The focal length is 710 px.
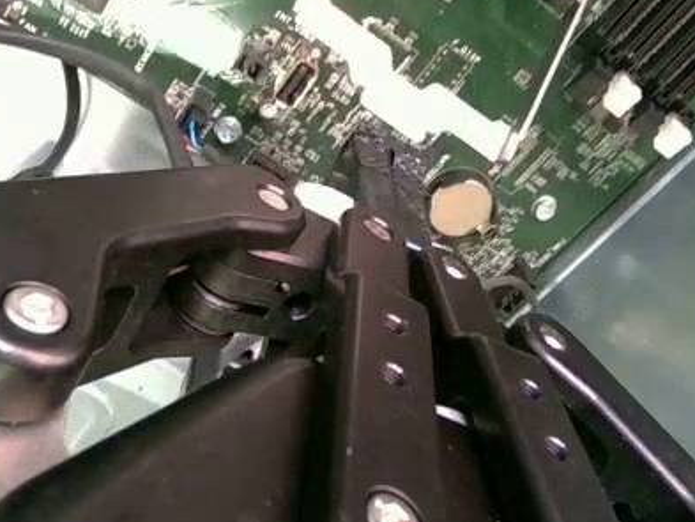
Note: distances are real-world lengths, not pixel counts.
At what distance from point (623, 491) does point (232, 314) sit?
2.53 inches

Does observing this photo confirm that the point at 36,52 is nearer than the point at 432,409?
No

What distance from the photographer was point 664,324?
9.52 inches

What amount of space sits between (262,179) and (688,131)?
0.433ft

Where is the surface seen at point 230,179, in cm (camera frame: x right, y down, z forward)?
(-1.9, -1.3, 11.3)

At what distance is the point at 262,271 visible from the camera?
0.114 meters

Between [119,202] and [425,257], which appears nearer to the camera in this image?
[119,202]

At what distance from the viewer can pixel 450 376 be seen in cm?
10.6

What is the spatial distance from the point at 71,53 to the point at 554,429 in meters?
0.156

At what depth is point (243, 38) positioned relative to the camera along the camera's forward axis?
0.625 feet

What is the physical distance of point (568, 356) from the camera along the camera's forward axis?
118mm

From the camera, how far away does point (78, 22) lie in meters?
0.186

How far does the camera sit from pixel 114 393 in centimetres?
15.1

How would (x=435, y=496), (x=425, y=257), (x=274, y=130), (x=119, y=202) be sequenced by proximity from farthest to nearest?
1. (x=274, y=130)
2. (x=425, y=257)
3. (x=119, y=202)
4. (x=435, y=496)

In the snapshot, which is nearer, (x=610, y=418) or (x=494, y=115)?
(x=610, y=418)

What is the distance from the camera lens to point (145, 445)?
0.066 metres

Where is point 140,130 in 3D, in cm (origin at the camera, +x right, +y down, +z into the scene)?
(-6.6, -4.2, 21.9)

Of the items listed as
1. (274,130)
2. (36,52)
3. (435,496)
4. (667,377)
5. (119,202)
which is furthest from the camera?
(667,377)

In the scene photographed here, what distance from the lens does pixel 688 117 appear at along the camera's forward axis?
0.634ft

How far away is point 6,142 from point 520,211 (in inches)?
6.54

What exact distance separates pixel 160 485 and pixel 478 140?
0.167 meters

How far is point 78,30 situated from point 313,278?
11.9cm

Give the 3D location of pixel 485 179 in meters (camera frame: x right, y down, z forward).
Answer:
(0.042, -0.025, 0.215)
